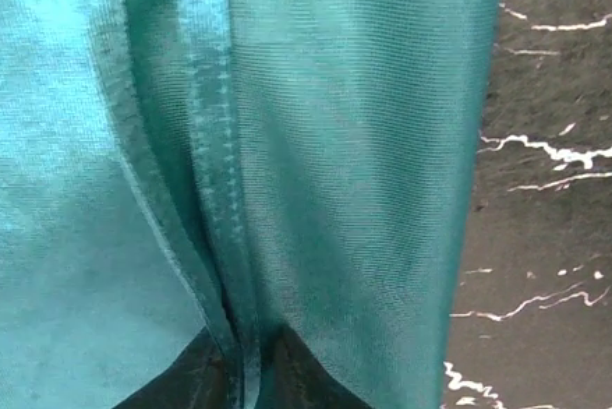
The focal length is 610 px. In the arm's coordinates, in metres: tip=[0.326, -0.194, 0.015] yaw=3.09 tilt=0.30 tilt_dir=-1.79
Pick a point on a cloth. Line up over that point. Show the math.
Cloth: pixel (67, 140)
Spot straight below the gripper: (249, 332)
Gap right in the picture: about -0.036 m
Gap up in the picture: about 0.052 m
Picture right, in the arm's axes = (cos(yaw), sin(yaw)) = (cos(3.09), sin(3.09)) = (-0.999, 0.052)
Picture up, in the arm's axes = (-sin(yaw), cos(yaw)) = (-0.052, -0.999)
Move = gap right * picture right + gap up * picture up = -0.036 * (-0.999, 0.052) + 0.052 * (-0.052, -0.999) = (0.033, -0.054) m
Target = tip + move = (0.326, -0.194) + (0.033, -0.054) = (0.359, -0.248) m
Length of the move = sqrt(0.033^2 + (-0.054)^2) = 0.063 m
Lined up to begin with (within 0.02 m)? 0.063 >= 0.02, so no
